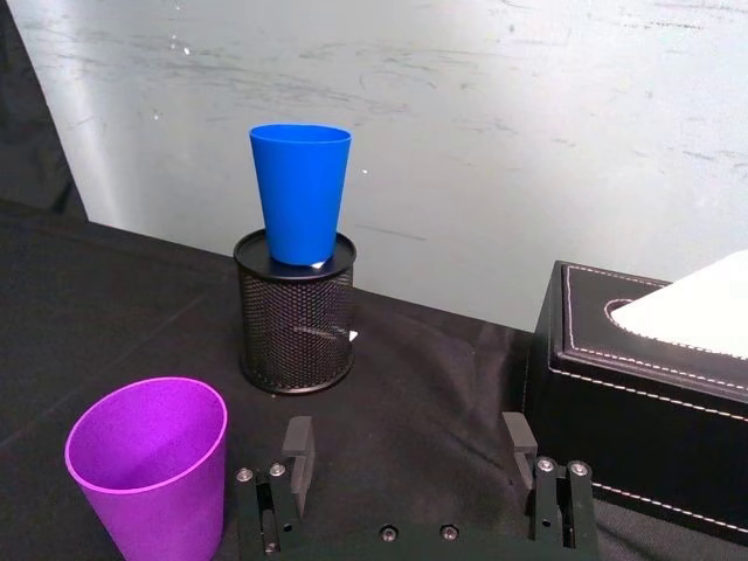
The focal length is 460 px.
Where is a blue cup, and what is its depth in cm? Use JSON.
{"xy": [302, 194], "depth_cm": 27.5}
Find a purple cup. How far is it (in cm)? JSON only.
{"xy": [150, 472], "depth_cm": 23.8}
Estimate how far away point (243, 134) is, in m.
0.754
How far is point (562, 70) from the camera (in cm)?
54.5
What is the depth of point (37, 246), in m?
0.502
